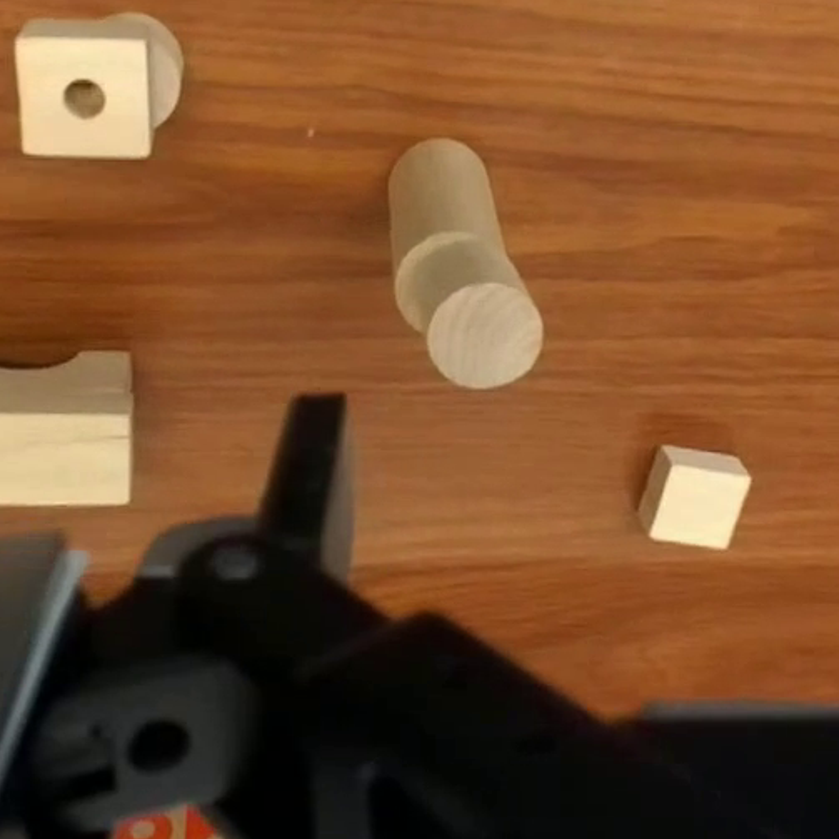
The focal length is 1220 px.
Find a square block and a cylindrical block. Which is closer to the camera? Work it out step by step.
Square block: at (691, 502), depth ≈ 41.8 cm
Cylindrical block: at (461, 294), depth ≈ 28.5 cm
Comparison: 28.5 < 41.8
Closer: cylindrical block
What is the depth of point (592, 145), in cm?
38.5
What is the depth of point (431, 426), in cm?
41.3
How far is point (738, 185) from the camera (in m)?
0.40
